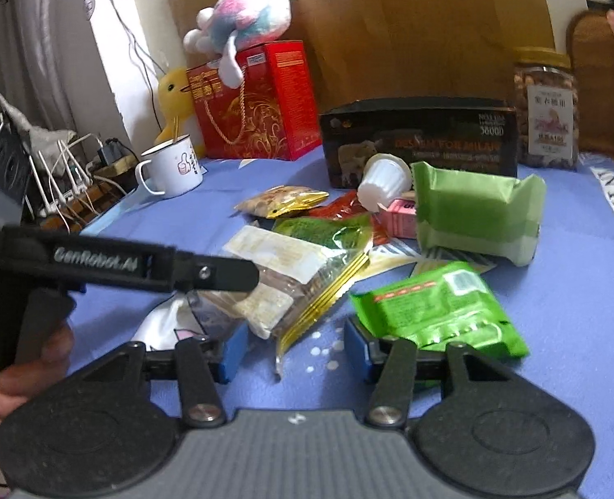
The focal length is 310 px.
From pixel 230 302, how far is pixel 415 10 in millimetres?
468

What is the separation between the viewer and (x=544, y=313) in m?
0.134

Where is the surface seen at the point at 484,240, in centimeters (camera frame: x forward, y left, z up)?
(17.0, -11.2, 0.6)

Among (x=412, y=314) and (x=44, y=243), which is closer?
(x=44, y=243)

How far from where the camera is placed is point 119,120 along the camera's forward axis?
24.95 inches

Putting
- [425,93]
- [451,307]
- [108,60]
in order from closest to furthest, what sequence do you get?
[451,307] < [425,93] < [108,60]

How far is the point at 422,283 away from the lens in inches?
6.11

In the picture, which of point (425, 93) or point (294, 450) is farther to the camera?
point (425, 93)

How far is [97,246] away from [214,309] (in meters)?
0.112

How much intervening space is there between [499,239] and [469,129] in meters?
0.119

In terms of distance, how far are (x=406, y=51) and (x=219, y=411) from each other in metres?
0.506

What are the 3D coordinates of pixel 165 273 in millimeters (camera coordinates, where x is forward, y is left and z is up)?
(110, 55, -9)

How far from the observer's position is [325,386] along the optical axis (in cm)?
14.2

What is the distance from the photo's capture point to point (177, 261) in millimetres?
118

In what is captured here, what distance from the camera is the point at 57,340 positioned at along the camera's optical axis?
115 mm

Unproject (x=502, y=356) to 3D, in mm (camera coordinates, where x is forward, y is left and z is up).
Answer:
(119, -95, -51)

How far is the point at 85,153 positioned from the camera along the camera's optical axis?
0.712 metres

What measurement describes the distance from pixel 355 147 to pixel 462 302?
8.09 inches

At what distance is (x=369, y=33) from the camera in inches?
15.55

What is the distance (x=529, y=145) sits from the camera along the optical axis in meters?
0.290

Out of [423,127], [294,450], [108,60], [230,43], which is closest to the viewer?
[294,450]

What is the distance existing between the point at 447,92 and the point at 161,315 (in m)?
0.478

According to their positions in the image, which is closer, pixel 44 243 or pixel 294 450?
pixel 294 450
